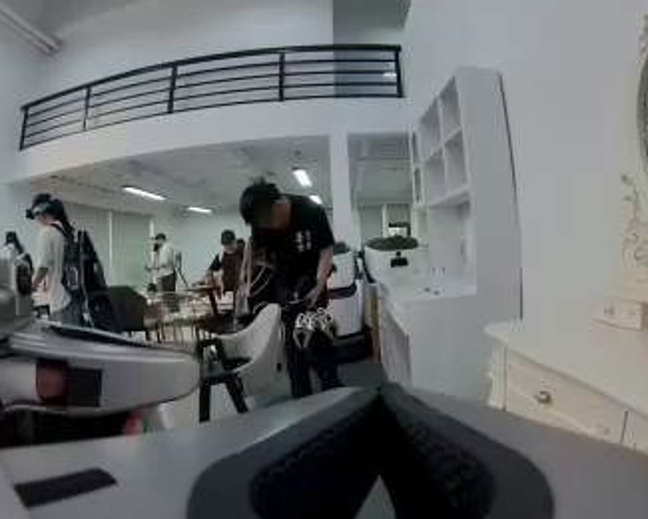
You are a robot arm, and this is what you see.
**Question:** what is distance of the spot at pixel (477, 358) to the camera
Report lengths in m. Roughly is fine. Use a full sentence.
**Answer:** The camera is separated from the spot at pixel (477, 358) by 1.25 meters.

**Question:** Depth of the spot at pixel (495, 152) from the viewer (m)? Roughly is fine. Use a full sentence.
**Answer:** The distance between the lens and the spot at pixel (495, 152) is 1.22 meters.

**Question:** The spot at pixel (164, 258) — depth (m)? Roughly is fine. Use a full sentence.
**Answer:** The spot at pixel (164, 258) sits 6.36 meters from the camera.

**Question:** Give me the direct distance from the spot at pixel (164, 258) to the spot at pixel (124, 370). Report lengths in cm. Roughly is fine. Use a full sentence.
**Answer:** From the spot at pixel (164, 258) to the spot at pixel (124, 370) it is 708 centimeters.

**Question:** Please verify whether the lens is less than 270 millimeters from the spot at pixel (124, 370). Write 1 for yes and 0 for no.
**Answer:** 1

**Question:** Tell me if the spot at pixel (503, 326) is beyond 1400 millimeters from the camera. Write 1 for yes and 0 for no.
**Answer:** 0

